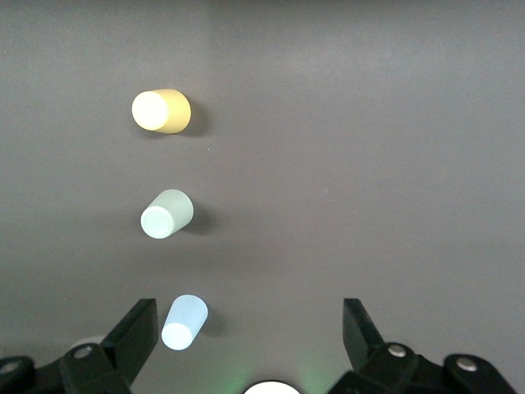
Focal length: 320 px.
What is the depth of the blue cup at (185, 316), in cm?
59.6
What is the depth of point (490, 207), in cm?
56.8
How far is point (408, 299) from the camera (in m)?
0.62
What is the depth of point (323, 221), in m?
0.59
